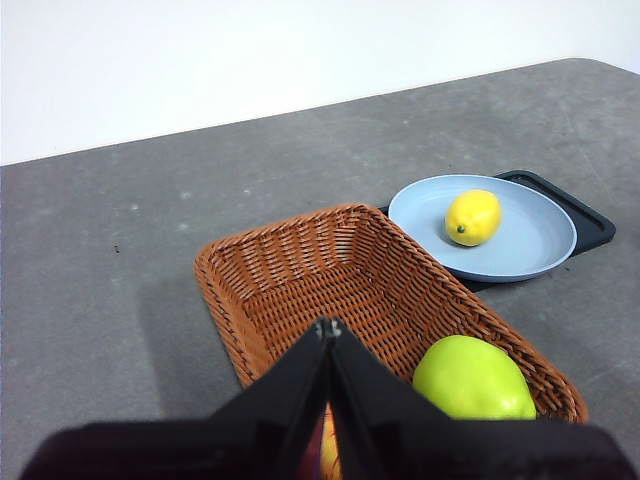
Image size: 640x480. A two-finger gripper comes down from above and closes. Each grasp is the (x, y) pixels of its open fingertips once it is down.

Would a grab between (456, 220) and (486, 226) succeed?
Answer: No

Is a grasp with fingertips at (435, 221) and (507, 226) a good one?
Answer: Yes

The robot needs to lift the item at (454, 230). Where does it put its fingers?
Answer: [[435, 217], [508, 232]]

